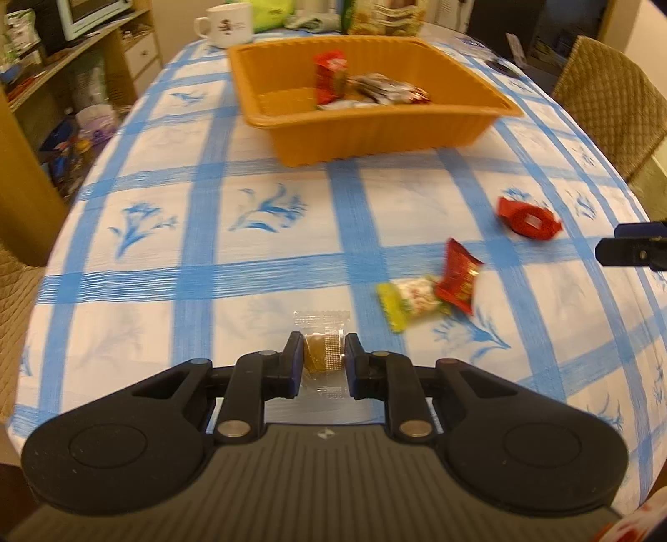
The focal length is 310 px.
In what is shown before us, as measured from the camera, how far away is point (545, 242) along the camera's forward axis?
23.8cm

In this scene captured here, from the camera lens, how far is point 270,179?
0.838ft

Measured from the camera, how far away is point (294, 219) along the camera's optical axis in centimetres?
23.3

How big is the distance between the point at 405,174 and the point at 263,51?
0.763 ft

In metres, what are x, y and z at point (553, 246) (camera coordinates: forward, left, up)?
(0.237, -0.216, 0.017)

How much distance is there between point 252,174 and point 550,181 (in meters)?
0.33

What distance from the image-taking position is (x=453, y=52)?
530mm

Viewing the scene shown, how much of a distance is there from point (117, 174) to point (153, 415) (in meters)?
0.29

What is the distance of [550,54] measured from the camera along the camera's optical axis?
6.790 ft

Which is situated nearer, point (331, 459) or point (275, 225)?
point (331, 459)

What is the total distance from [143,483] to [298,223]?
205 millimetres

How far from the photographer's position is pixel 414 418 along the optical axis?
0.207ft

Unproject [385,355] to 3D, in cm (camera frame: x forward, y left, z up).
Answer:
(9.9, -2.0, -3.0)

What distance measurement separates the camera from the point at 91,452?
1.62 inches

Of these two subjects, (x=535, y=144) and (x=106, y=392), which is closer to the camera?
(x=106, y=392)

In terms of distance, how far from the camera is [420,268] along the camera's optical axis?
21.5 centimetres

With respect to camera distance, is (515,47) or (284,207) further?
(515,47)

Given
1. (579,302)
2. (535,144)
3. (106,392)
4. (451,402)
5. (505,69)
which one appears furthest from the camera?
(505,69)

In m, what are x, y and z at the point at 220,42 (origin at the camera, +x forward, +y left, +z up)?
(0.443, 0.193, 0.408)

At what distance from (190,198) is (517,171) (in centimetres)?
34.0

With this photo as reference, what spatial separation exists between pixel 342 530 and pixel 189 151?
1.051 feet

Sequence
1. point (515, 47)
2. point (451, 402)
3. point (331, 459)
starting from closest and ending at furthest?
point (331, 459) < point (451, 402) < point (515, 47)

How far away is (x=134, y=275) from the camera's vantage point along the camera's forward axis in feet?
0.66
